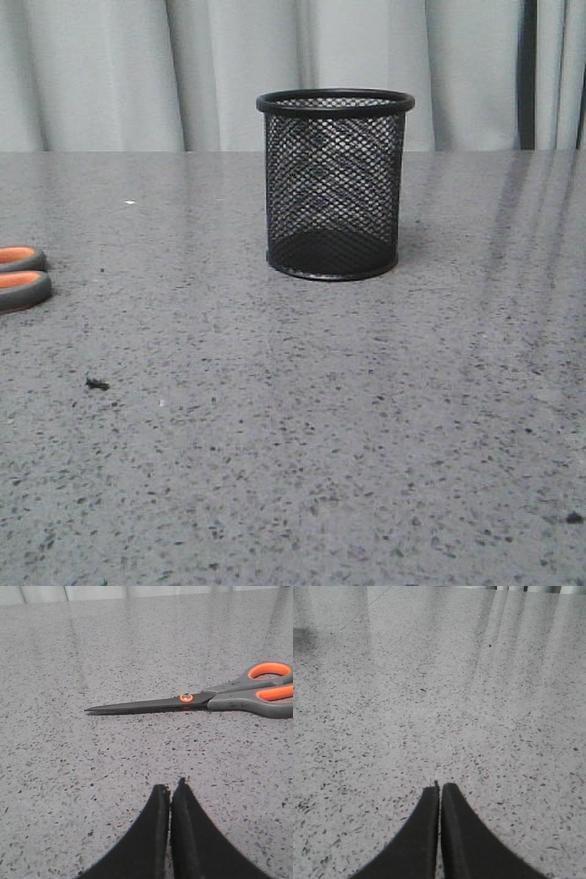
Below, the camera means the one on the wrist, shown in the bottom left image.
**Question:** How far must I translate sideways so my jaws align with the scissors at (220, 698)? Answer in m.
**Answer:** right by 0.042m

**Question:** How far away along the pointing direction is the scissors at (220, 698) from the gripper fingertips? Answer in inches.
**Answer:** 5.5in

